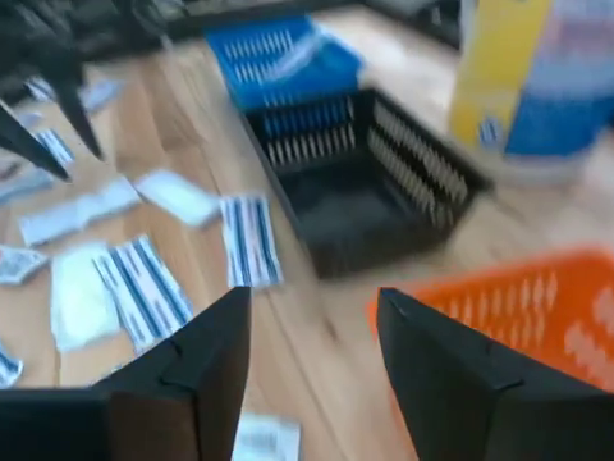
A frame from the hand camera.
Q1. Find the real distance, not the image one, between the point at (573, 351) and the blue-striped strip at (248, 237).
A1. 18.9 cm.

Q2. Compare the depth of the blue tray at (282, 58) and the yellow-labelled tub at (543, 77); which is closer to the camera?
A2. The yellow-labelled tub.

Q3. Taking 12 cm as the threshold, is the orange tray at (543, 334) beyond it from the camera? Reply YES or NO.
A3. YES.

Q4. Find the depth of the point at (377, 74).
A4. 46.7 cm.

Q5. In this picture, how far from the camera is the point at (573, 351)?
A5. 20.1 cm.

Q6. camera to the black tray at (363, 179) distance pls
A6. 32.4 cm.

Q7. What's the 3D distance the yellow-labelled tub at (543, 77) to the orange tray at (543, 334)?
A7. 15.6 cm.

